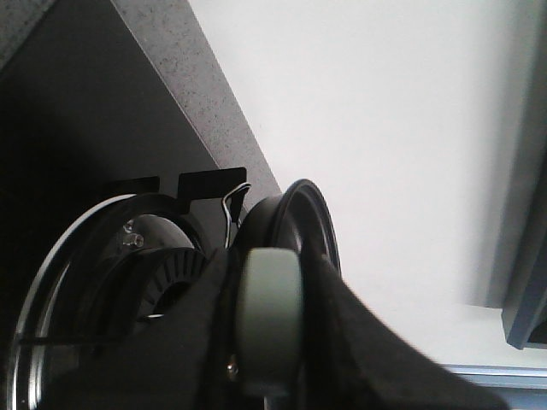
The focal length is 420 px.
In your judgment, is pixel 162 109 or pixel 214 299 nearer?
pixel 214 299

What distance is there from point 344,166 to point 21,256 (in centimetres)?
38.9

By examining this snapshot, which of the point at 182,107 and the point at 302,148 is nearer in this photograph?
the point at 182,107

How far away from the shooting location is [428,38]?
14.21 inches

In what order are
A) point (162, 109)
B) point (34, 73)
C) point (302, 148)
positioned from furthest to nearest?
point (302, 148)
point (162, 109)
point (34, 73)

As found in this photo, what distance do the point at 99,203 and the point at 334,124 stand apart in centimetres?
29.1

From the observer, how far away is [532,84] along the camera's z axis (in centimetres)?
38.5

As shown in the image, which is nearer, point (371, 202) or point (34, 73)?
point (34, 73)

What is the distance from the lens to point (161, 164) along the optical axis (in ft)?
0.982

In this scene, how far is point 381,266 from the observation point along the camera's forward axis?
0.722 metres

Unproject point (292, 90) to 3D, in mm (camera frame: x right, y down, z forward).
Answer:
(19, -97, 428)

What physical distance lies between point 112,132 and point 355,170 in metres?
0.332

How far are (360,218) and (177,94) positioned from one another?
0.359 metres

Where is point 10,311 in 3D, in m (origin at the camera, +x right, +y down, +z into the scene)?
(-0.111, 0.053, 0.177)

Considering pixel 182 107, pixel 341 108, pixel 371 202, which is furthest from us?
pixel 371 202

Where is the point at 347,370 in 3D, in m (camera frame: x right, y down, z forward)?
(0.012, 0.030, 0.069)

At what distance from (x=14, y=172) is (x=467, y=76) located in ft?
1.202

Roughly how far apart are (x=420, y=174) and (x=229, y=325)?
45.9 centimetres

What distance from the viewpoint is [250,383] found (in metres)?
0.092

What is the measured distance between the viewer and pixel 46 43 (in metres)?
0.213

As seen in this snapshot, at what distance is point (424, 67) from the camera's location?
38.5 centimetres

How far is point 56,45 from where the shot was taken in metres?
0.219

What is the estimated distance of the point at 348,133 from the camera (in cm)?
46.8
